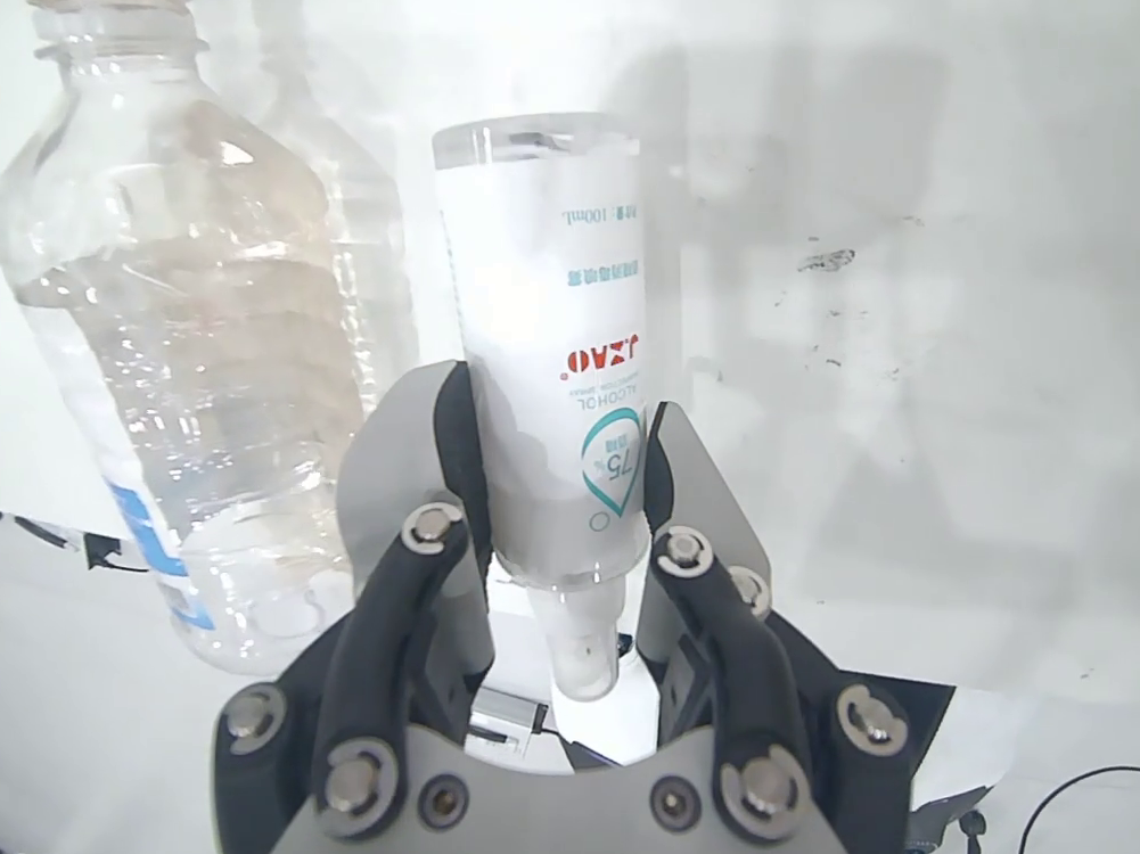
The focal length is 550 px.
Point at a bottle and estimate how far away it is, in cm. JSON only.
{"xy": [161, 248], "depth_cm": 11.0}
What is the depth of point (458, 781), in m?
0.061
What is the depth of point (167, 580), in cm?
13.6
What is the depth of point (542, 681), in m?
1.224
